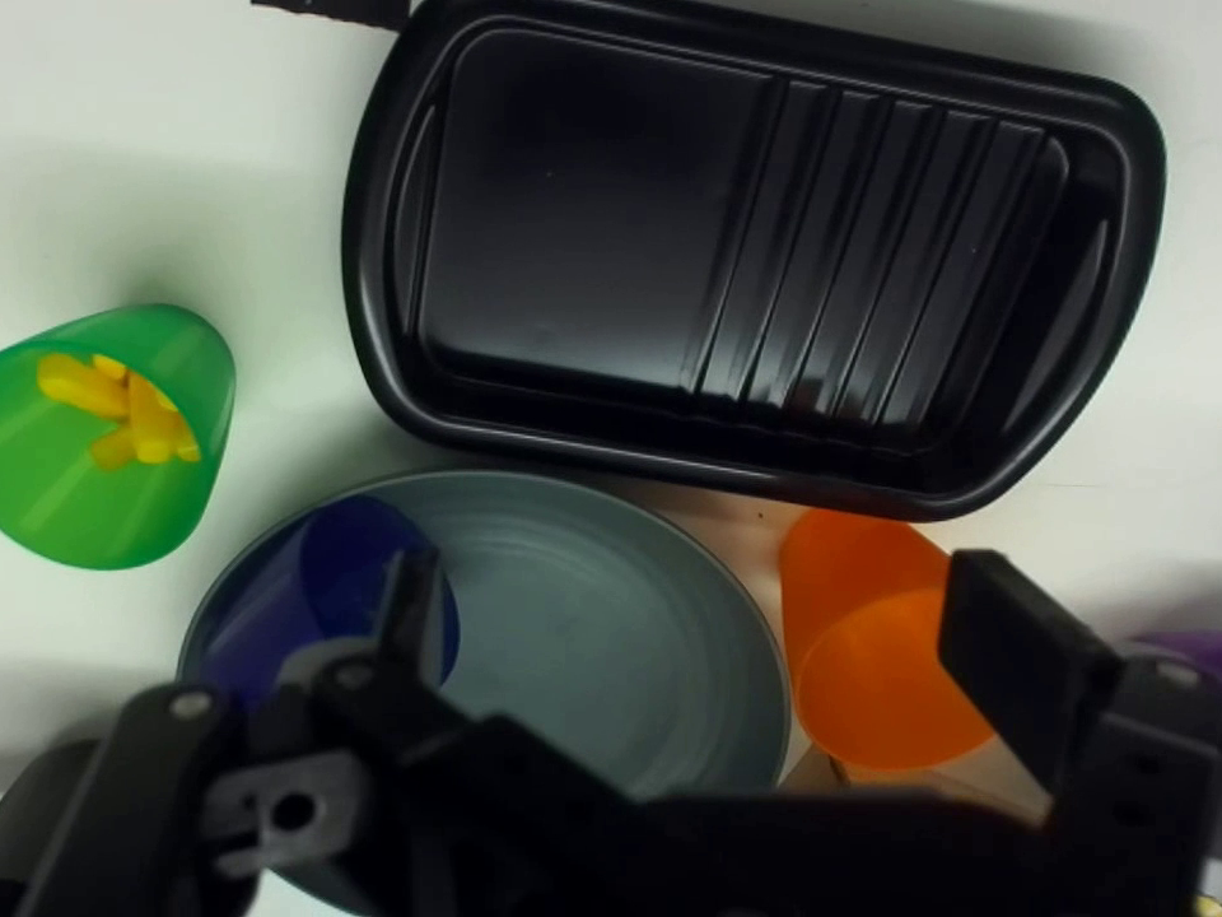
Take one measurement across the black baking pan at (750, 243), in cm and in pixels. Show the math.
Actual size ≈ 25.4 cm
Edges: (348, 188), (1132, 316)
Size in pixels = √((1132 - 348)² + (316 - 188)²) = 794 px
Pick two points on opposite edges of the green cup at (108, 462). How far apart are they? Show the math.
Actual size ≈ 8.0 cm
Edges: (66, 323), (140, 565)
Size in pixels = √((140 - 66)² + (565 - 323)²) = 253 px
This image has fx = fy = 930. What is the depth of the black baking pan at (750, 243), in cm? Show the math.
Depth = focal length · actual size / size in pixels = 930 · 25.4 / 794 = 29.8 cm
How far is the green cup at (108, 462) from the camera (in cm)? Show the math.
Depth = focal length · actual size / size in pixels = 930 · 8.0 / 253 = 29.4 cm
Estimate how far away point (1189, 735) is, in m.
0.10
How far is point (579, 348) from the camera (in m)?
0.34
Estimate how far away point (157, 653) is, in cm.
41.5
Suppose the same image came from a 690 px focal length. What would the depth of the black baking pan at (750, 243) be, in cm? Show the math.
Depth = focal length · actual size / size in pixels = 690 · 25.4 / 794 = 22.1 cm
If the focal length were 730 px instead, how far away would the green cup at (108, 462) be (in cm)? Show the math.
Depth = focal length · actual size / size in pixels = 730 · 8.0 / 253 = 23.1 cm
